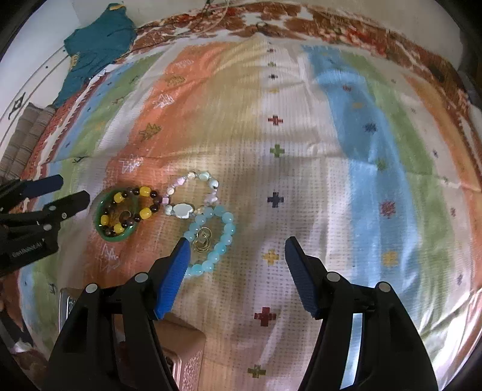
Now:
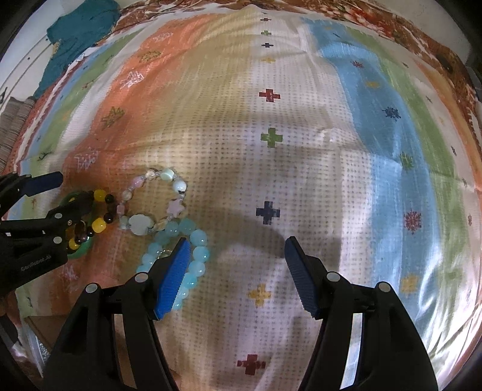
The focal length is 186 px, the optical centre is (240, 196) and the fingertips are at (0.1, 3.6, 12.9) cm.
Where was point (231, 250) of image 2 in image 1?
[250, 226]
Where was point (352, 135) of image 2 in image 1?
[335, 146]
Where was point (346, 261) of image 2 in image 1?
[333, 233]
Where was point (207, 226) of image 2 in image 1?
[233, 210]
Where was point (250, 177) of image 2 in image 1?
[262, 177]
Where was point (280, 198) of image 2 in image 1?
[283, 190]
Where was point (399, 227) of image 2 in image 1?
[375, 212]
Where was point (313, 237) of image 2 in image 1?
[308, 215]
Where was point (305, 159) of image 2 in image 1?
[300, 164]
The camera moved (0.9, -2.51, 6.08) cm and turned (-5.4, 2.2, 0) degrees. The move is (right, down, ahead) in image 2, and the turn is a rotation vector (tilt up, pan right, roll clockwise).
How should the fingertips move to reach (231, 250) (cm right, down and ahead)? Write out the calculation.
In image 1: (250, 226)
Lens distortion: small
Without the rotation = (250, 226) rotated by (5.4, -2.2, 0) degrees = (243, 208)
Shift in y = 208 − 250 = -42 px
Pixels from centre = 208 − 196 = 12 px
Depth = (focal length × move down − pixels from centre × move ahead) ÷ shift = (186 × (-2.51) − 12 × 6.08) ÷ (-42) = (-466.86 − 72.96) ÷ (-42) = -539.82 ÷ (-42) = 12.9 cm
Right of the camera = (x − centre x) × depth ÷ focal length = (231 − 240) × 12.9 ÷ 186 = -0.6 cm
Down from the camera = (y − centre y) × depth ÷ focal length = (250 − 196) × 12.9 ÷ 186 = 3.7 cm
From the fingertips = (right, down, depth) − fingertips = (-0.6, 3.7, 12.9) − (0.1, 3.6, 12.9) = (-0.7, 0.1, 0.0) cm
Between the fingers? yes
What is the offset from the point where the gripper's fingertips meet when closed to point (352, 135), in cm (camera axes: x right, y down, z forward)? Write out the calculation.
In image 1: (335, 146)
Lens distortion: too large to triangulate
Depth ≈ 13.7 cm
Right of the camera ≈ 9.9 cm
Down from the camera ≈ -5.5 cm
From the fingertips = (right, down, depth) − fingertips = (9.9, -5.5, 13.7) − (0.1, 3.6, 12.9) = (9.8, -9.1, 0.8) cm
Between the fingers? no
